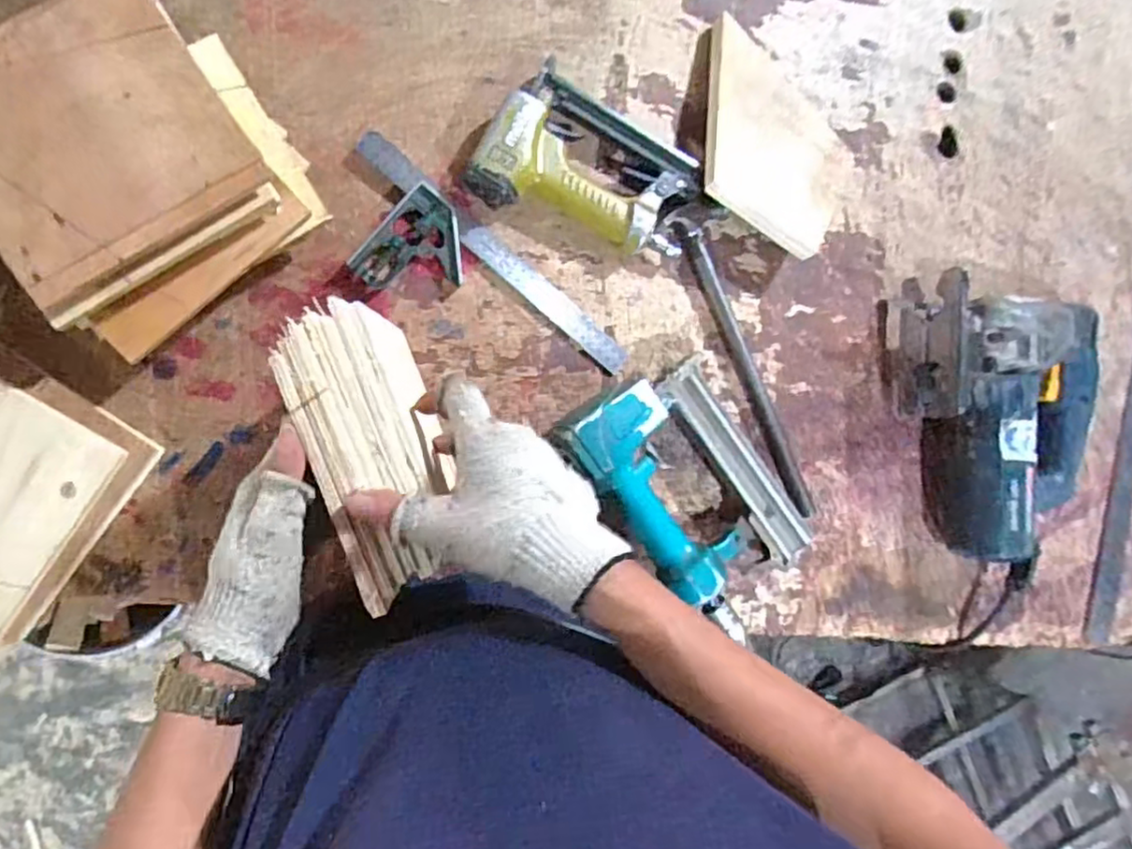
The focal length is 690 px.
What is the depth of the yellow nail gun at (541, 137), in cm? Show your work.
Edge pixels: (490, 122), (681, 251)
Physical span ≈ 20.7 cm
Span in the image = √((681 - 490)² + (251 - 122)²) = 230 px
Depth = focal length × physical span / span in the image = 690 × 20.7 / 230 = 62.1 cm
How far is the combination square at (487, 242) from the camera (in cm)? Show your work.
Edge pixels: (360, 138), (624, 368)
Physical span ≈ 31.2 cm
Span in the image = √((624 - 360)² + (368 - 138)²) = 350 px
Depth = focal length × physical span / span in the image = 690 × 31.2 / 350 = 61.5 cm
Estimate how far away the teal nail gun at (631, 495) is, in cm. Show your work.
Edge pixels: (570, 412), (746, 641)
Physical span ≈ 25.7 cm
Span in the image = √((746 - 570)² + (641 - 412)²) = 289 px
Depth = focal length × physical span / span in the image = 690 × 25.7 / 289 = 61.4 cm
